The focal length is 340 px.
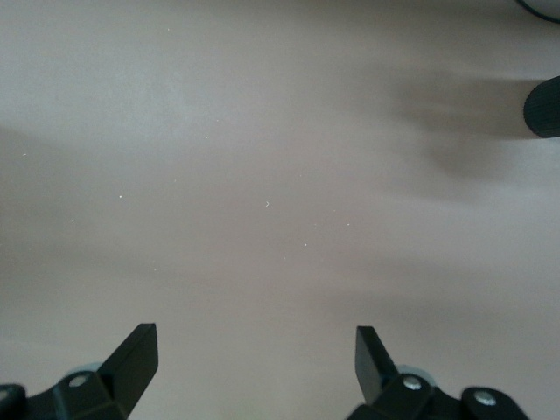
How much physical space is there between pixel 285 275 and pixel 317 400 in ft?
0.860

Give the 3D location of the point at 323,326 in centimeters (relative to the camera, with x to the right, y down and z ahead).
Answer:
(7.7, 21.6, 63.4)

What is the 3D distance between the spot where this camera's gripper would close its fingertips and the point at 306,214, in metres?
0.446

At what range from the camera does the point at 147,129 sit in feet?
1.944

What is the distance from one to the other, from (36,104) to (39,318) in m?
0.405

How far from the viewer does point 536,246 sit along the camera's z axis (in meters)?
0.596

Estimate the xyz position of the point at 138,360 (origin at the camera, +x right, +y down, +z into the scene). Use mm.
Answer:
(-56, 58, 130)

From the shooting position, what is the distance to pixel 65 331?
65.6 cm

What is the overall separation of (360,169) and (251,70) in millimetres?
250

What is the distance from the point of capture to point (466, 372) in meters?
0.636

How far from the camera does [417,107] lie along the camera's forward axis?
1.868ft

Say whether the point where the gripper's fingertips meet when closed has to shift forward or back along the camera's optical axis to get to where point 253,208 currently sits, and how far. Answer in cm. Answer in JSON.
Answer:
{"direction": "forward", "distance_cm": 44.2}

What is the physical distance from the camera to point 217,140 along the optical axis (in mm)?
590

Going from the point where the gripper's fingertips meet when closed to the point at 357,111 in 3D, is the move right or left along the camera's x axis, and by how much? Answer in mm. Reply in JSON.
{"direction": "right", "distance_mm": 139}

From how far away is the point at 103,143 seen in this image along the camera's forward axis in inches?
23.58

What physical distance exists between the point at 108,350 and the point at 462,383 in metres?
0.686

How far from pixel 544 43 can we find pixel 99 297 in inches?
35.32

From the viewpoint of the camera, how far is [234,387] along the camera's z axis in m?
0.659

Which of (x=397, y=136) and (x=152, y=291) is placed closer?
(x=397, y=136)

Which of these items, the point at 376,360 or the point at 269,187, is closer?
the point at 376,360

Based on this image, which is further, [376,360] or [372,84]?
[372,84]

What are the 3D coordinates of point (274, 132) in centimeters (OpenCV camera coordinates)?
(-1.4, -13.6, 58.5)

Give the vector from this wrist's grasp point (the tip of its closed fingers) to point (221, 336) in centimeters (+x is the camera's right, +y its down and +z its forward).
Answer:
(-10.5, 17.9, 48.1)

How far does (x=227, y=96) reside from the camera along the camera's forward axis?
579mm

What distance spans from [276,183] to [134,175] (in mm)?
257
